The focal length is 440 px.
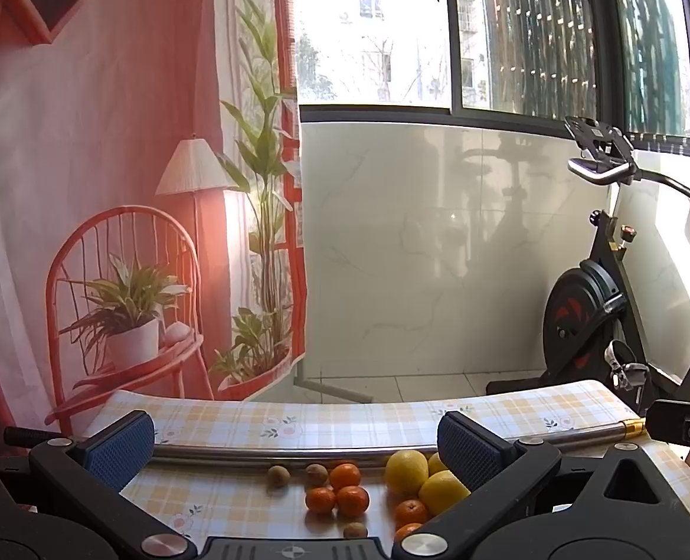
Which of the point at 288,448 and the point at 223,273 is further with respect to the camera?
the point at 223,273

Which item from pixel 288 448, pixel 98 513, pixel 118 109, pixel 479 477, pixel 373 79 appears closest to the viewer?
pixel 98 513

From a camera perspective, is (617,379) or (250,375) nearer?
(617,379)

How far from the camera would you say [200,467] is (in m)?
0.53

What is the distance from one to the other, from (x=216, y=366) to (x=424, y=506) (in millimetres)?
787

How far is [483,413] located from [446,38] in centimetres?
144.5

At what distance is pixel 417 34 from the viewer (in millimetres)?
1512

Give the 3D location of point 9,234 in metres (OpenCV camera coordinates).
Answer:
(-0.531, -0.084, 0.556)

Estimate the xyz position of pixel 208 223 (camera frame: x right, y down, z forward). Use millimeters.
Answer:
(-321, -136, 1012)

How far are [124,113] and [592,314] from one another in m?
1.41

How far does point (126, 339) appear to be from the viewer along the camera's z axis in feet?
2.68

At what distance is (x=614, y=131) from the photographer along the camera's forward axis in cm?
127.0

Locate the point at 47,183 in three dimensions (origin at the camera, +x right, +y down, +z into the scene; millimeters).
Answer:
(-495, -175, 613)

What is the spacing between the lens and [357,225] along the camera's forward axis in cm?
157.1

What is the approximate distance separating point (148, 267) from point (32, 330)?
292 mm

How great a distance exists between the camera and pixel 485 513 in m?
0.07

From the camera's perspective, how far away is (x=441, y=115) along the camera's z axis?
5.172 ft

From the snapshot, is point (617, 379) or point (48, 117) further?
point (617, 379)

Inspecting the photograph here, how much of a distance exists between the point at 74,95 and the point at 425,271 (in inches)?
51.64

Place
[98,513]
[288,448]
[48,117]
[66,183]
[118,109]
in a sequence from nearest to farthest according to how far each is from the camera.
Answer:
[98,513] → [288,448] → [48,117] → [66,183] → [118,109]

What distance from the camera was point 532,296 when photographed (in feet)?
5.61

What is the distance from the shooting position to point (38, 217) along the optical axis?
0.61m

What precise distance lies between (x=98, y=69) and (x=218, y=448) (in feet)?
2.29
